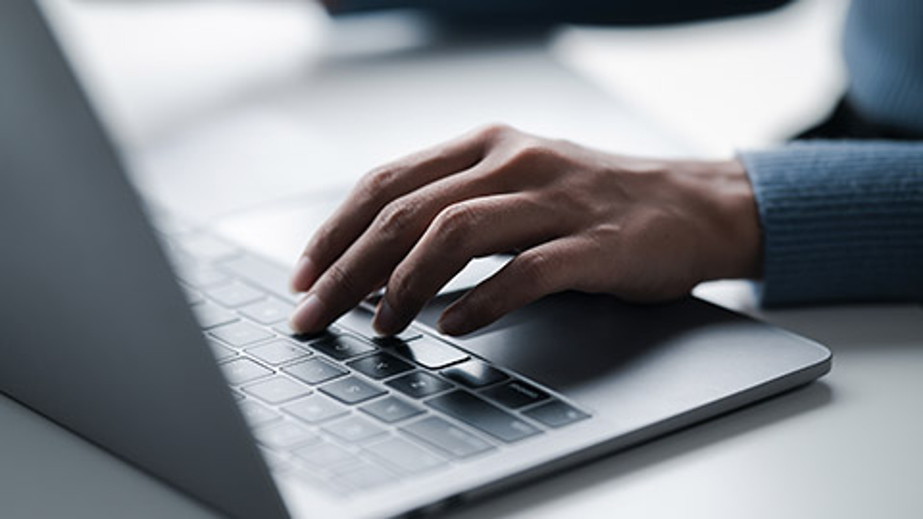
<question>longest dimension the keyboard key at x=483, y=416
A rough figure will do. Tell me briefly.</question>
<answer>close to 40mm</answer>
